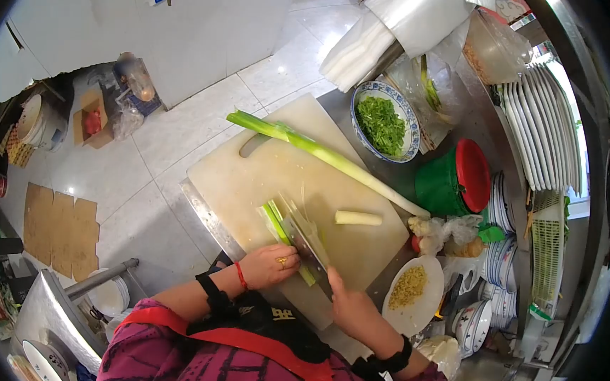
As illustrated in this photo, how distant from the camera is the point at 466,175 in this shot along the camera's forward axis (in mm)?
412

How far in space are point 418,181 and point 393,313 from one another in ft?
1.192

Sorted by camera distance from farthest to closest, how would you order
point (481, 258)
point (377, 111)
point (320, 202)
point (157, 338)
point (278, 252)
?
1. point (481, 258)
2. point (377, 111)
3. point (320, 202)
4. point (278, 252)
5. point (157, 338)

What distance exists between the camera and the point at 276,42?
123.9cm

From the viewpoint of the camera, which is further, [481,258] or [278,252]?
[481,258]

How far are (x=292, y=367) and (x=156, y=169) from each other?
1.171 m

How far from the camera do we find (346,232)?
0.452 meters

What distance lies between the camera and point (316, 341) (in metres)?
0.312

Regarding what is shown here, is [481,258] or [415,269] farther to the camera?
[481,258]

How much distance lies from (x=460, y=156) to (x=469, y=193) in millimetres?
91

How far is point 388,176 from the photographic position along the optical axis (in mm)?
528

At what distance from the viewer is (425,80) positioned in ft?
1.559

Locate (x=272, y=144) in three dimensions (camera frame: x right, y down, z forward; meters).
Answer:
(-0.065, -0.093, 0.430)

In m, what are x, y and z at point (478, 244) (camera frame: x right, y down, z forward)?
(0.436, 0.133, 0.405)

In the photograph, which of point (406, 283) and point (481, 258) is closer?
point (406, 283)

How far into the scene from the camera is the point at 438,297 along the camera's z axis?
0.483 metres

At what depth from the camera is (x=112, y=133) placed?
0.839 metres

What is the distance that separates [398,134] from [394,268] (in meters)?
0.333

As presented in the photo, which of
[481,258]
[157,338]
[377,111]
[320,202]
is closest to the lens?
[157,338]

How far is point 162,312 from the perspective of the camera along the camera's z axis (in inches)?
8.15

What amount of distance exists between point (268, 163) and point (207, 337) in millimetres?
323

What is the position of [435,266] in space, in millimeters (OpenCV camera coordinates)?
(357, 203, 488)

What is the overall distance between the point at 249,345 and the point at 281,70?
1477mm
